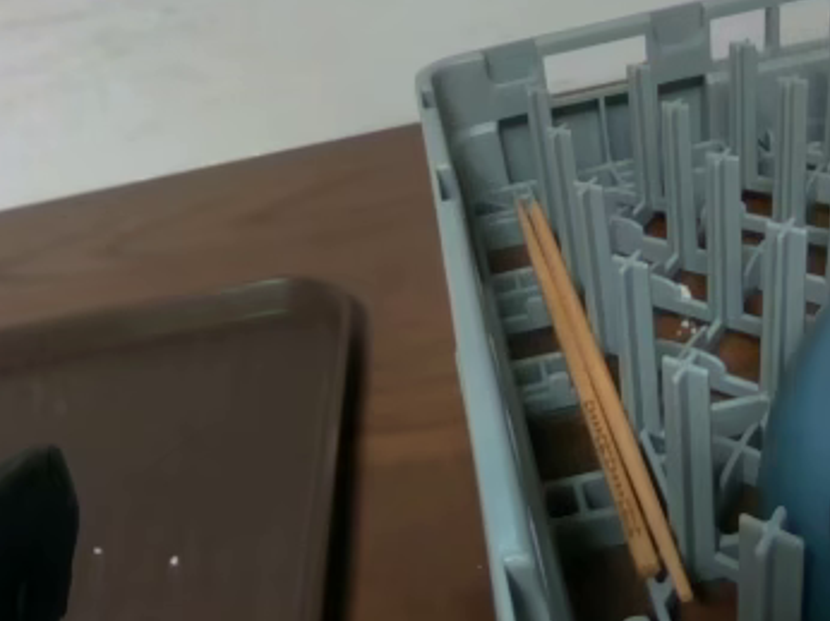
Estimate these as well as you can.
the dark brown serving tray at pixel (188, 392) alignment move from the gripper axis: left 0.13 m, then down 0.17 m
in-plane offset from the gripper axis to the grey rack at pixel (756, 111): right 0.18 m, then down 0.06 m
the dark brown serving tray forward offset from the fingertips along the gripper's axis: 0.25 m
